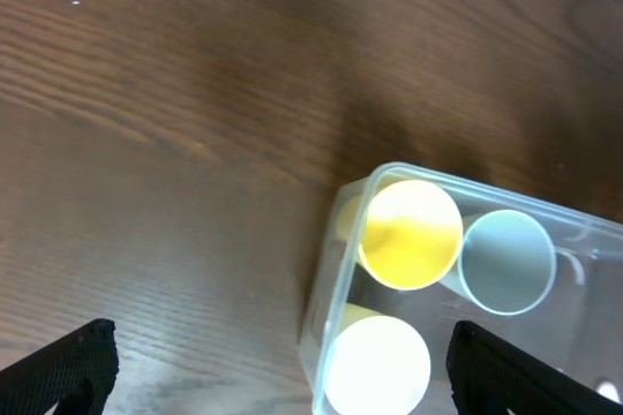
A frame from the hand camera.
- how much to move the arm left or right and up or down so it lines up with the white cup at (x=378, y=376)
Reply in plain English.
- Getting the TCP in line with the white cup at (x=378, y=376) takes 7.0 cm to the right and 14.3 cm down.
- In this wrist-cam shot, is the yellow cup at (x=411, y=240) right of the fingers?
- Yes
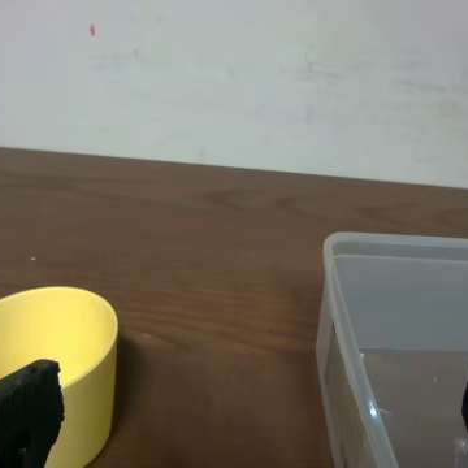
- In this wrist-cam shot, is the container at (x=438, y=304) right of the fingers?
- Yes
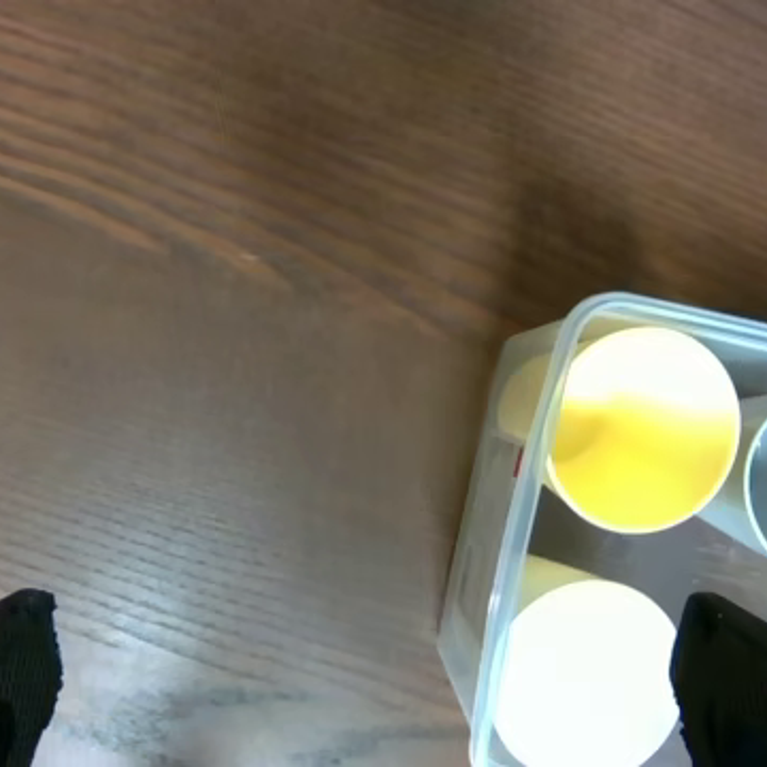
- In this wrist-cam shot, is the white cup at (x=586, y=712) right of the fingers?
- Yes
